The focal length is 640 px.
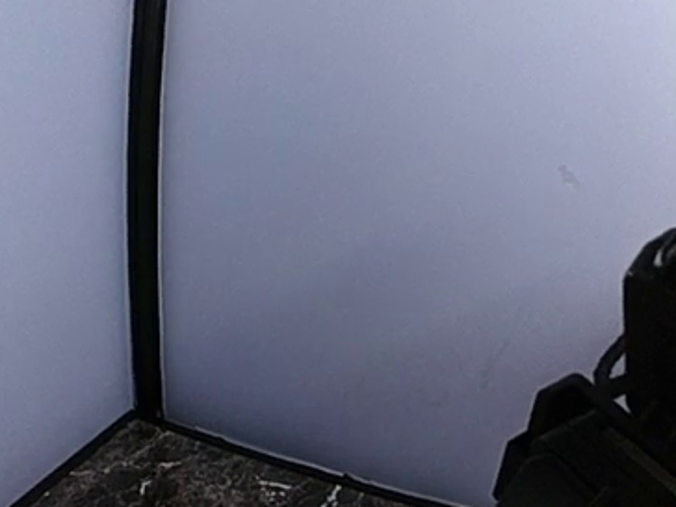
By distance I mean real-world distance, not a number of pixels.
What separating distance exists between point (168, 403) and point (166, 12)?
0.542 m

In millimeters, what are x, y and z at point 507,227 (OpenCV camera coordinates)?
(178, -28, 653)

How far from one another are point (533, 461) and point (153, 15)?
2.386 ft

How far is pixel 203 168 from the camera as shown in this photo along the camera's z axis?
0.771 m

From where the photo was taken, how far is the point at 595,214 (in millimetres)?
615

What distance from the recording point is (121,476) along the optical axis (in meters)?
0.697

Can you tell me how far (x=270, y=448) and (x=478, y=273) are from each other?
0.387 metres

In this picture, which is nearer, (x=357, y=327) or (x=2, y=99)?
(x=2, y=99)

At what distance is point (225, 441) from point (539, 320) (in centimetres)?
45.4

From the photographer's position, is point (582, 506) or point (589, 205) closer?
point (582, 506)

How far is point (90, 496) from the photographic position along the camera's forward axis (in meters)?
0.655

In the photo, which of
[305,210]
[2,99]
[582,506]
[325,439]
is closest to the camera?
[582,506]

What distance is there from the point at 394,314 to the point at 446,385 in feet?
0.340

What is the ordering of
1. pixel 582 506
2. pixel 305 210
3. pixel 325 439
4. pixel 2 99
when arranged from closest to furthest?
pixel 582 506
pixel 2 99
pixel 305 210
pixel 325 439

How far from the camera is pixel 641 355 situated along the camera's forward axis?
3.81 inches

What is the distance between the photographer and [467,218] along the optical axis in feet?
2.187

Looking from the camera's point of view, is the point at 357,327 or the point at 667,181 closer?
the point at 667,181

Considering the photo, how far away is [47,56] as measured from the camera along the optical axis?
611 millimetres

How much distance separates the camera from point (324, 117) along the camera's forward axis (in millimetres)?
698

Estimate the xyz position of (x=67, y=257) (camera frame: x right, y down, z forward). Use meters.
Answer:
(-0.317, 0.002, 0.704)

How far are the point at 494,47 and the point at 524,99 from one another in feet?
0.200

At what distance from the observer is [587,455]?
0.452 ft

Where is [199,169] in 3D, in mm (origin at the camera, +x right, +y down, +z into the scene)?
(-171, -104, 775)
